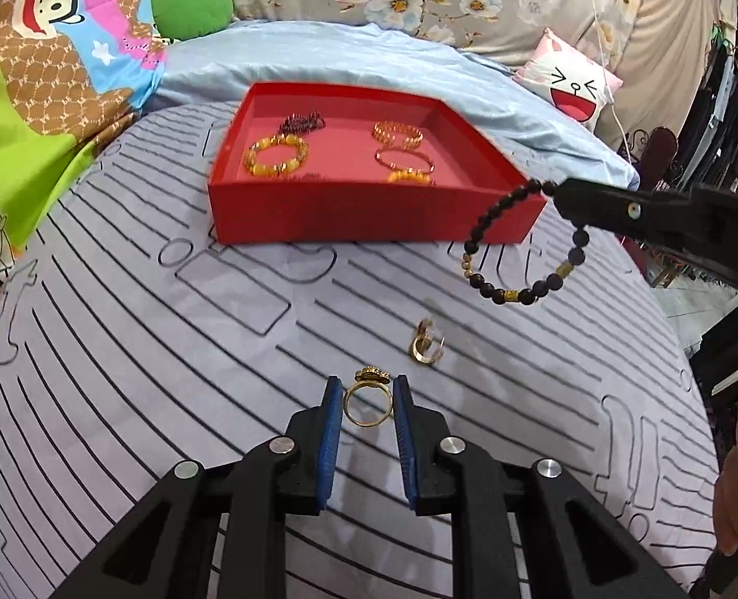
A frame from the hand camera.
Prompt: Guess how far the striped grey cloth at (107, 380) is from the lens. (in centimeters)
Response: 12.2

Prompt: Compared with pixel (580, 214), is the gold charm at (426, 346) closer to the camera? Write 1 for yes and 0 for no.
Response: 0

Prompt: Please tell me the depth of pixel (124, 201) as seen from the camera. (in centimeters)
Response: 20.0

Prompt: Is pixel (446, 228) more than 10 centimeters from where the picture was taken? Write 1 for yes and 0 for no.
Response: 1

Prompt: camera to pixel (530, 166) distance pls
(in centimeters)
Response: 38.4

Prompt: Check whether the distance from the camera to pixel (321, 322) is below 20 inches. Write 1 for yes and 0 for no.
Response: 1

